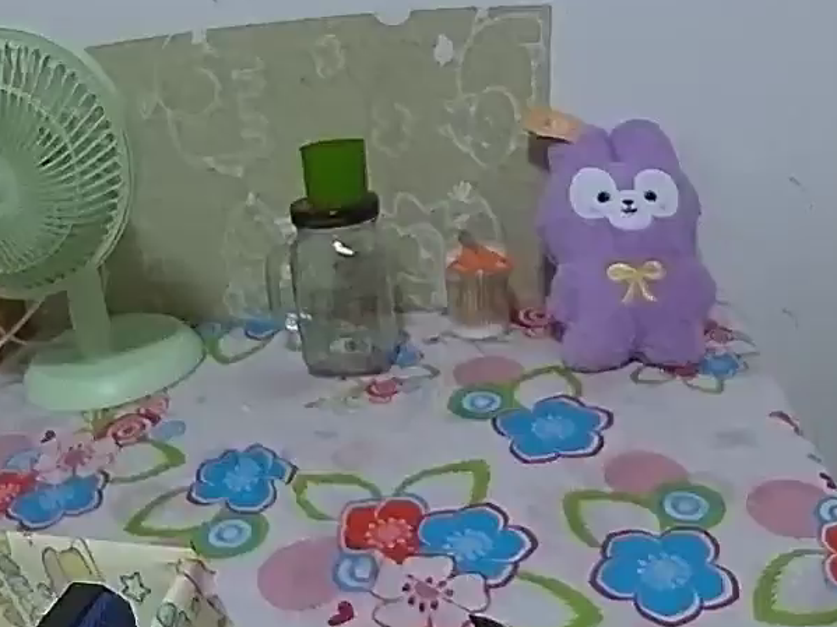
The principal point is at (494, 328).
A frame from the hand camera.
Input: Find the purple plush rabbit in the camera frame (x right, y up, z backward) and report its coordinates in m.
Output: [0.103, 0.103, -0.682]
